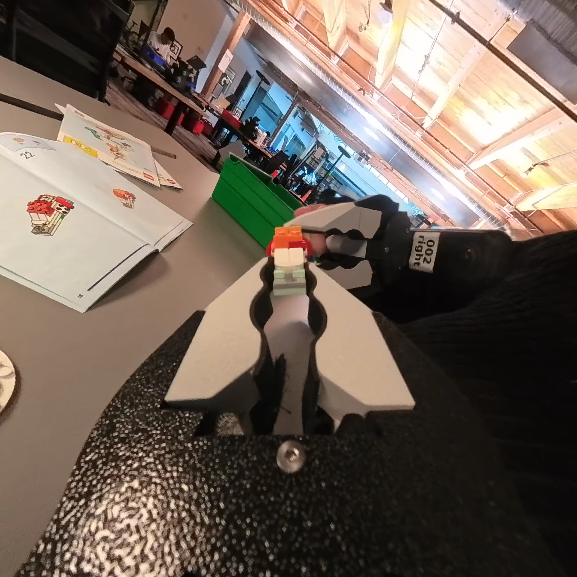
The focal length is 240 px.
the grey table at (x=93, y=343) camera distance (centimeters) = 16.2
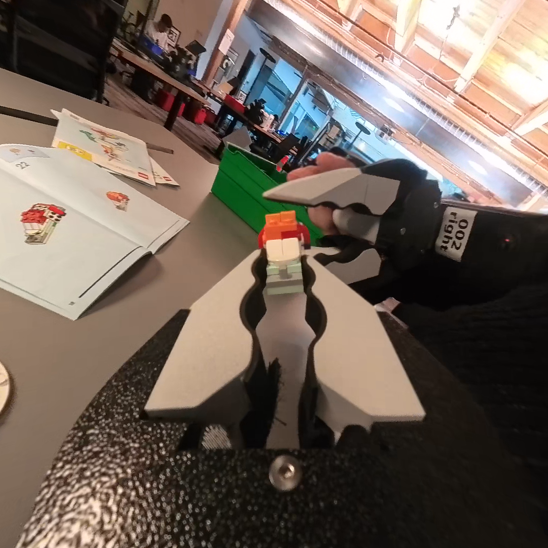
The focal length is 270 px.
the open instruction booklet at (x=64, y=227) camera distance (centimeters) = 23.6
